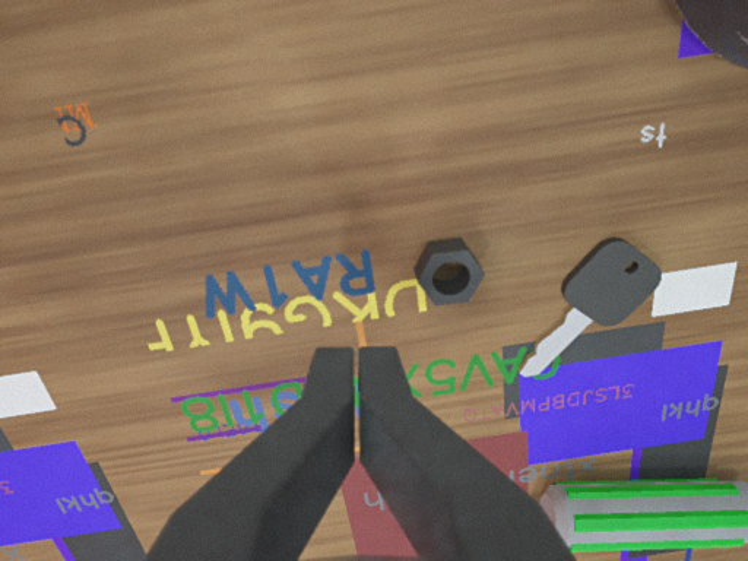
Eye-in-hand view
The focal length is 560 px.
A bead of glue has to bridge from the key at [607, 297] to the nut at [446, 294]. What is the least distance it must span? 3 cm
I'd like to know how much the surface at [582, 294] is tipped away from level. 0 deg
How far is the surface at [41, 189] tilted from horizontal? 0 deg
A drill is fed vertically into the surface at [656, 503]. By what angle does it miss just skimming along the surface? 23 deg
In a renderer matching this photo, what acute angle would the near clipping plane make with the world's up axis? 61 deg
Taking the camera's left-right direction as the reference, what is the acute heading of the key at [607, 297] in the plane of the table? 54 deg
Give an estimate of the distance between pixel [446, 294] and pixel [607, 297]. 5 cm
